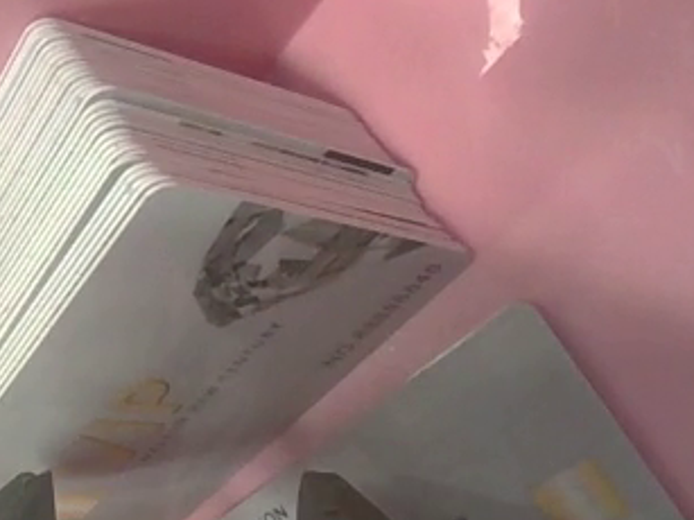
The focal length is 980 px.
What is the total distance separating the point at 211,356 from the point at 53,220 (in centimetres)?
3.3

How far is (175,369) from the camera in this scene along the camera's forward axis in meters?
0.135

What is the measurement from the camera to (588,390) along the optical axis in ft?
0.440

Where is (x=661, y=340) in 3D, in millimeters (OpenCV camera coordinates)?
(38, 10, 129)

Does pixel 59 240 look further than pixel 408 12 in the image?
No

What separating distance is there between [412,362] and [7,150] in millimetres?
67

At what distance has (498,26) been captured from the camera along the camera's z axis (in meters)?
0.135

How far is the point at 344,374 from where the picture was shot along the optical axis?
0.155 m

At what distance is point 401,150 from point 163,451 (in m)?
0.059

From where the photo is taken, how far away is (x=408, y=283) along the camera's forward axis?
140mm

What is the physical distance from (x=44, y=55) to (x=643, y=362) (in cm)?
8.3

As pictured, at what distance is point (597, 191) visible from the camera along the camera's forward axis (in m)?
0.131

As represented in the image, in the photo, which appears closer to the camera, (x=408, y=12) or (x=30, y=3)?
(x=30, y=3)

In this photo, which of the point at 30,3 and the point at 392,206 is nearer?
the point at 30,3

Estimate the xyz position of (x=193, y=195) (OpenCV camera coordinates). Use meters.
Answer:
(-0.017, -0.007, 0.109)

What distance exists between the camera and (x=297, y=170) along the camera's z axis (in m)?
0.126

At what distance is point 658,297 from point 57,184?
0.075 m

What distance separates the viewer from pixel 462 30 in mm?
138

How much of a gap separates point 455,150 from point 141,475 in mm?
72

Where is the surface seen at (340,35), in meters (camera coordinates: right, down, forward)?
(-0.002, -0.032, 0.148)

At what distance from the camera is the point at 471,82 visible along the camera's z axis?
0.453ft
